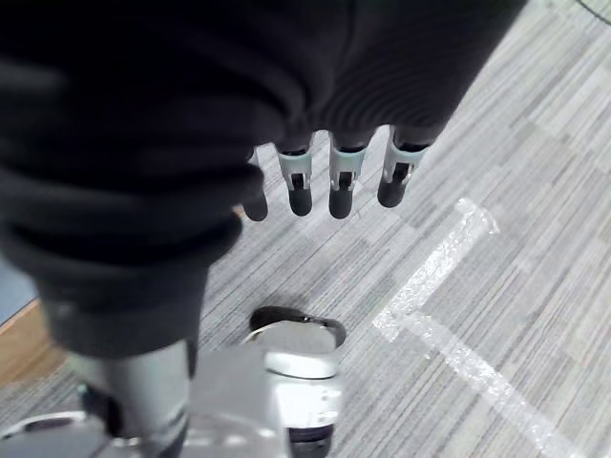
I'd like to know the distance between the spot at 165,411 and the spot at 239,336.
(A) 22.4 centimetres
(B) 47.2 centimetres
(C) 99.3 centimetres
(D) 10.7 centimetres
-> (B) 47.2 centimetres
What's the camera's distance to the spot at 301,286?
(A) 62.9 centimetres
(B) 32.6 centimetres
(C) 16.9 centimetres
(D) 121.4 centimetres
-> (A) 62.9 centimetres
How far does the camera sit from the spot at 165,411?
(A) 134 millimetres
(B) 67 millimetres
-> (A) 134 millimetres
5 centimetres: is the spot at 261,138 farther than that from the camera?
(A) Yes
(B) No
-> (A) Yes
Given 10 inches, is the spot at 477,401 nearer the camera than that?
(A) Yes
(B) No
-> (B) No
